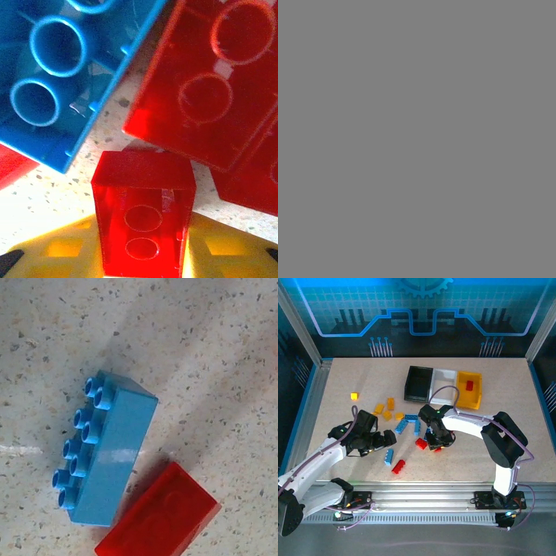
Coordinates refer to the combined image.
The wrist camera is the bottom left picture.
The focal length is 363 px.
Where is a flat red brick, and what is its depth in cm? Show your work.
Pixel: (157, 525)
Endpoints: (130, 509), (180, 553)
Apparent span = √((180 − 130)² + (553 − 509)²) = 67 px
True span ≈ 3.4 cm
Depth = focal length × true span ÷ apparent span = 363 × 3.4 ÷ 67 = 18.4 cm
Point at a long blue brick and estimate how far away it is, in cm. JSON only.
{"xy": [104, 447], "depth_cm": 15.3}
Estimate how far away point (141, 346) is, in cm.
18.3
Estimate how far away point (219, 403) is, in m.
0.21
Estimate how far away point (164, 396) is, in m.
0.20
